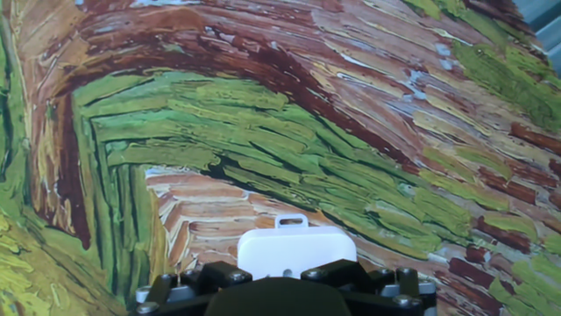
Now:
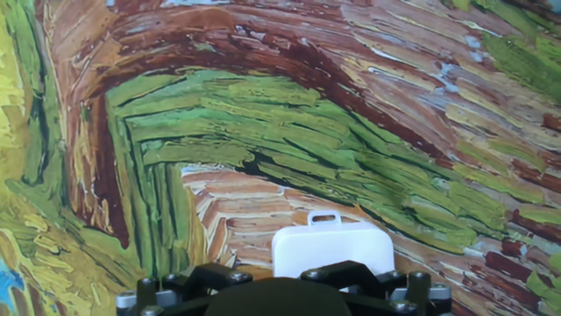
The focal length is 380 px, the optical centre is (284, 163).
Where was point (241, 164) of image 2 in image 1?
[206, 167]
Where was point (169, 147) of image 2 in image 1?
[134, 149]
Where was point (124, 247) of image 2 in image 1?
[86, 247]
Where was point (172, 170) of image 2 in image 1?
[136, 172]
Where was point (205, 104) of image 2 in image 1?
[172, 105]
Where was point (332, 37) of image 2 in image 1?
[302, 41]
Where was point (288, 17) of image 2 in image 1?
[258, 21]
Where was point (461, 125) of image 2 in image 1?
[428, 131]
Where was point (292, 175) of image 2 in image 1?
[257, 180]
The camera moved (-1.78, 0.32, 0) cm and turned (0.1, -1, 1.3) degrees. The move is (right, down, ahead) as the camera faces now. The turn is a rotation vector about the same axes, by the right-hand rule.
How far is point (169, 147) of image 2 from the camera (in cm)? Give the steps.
Match in image 1: (134, 149)
Lens distortion: small
With the camera's turn undone = (134, 149) rotated by (-0.1, 1, -1.3) degrees = (141, 153)
Disparity in x = 141 - 169 = -28 px
Pixels from centre = 141 - 284 = -143 px
Depth = (focal length × move right - pixels from centre × move ahead) / disparity = (380 × (-1.78) - (-143) × 0) / (-28) = (-676.4 - 0) / (-28) = -676.4 / (-28) = 24.2 cm
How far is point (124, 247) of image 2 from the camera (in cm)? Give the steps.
Match in image 1: (86, 247)
Lens distortion: small
With the camera's turn undone = (86, 247) rotated by (-0.1, 1, -1.3) degrees = (96, 251)
Disparity in x = 96 - 124 = -28 px
Pixels from centre = 96 - 284 = -188 px
Depth = (focal length × move right - pixels from centre × move ahead) / disparity = (380 × (-1.78) - (-188) × 0) / (-28) = (-676.4 - 0) / (-28) = -676.4 / (-28) = 24.2 cm
